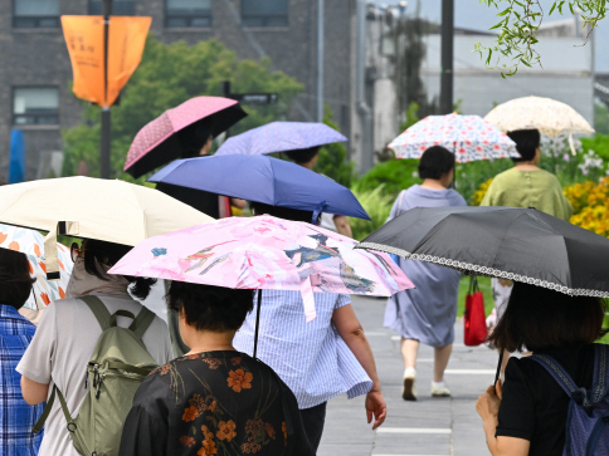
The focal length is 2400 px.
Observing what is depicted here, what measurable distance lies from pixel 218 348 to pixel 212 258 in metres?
0.25

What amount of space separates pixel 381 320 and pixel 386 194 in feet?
52.7

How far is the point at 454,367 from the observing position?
22069 mm

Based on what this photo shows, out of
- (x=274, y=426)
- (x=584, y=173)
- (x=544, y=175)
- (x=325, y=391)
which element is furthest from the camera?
(x=584, y=173)

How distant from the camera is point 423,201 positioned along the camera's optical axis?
1750cm

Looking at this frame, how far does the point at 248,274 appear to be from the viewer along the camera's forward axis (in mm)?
6026

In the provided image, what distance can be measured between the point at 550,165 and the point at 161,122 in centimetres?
2523

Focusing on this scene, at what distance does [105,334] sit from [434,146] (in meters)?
11.1

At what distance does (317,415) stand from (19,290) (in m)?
1.71

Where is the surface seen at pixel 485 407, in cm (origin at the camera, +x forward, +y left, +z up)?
(673, -50, -50)

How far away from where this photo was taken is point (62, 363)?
22.9ft

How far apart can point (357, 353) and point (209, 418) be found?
3656mm

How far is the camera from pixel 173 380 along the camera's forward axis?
589 cm

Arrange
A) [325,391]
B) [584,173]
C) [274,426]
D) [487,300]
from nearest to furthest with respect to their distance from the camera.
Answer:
1. [274,426]
2. [325,391]
3. [487,300]
4. [584,173]

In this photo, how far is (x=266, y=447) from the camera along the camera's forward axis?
6088 millimetres

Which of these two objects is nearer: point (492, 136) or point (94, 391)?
point (94, 391)

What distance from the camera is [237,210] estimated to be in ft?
45.1

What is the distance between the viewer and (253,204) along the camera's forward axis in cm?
977

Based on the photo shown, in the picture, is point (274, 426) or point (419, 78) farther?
point (419, 78)

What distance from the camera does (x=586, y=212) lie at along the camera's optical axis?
86.0 ft

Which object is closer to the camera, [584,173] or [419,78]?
[584,173]

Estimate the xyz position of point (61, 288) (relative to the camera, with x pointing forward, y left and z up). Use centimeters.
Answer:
(953, 97, -24)

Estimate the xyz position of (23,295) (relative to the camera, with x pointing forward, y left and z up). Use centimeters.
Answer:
(813, 95, -23)
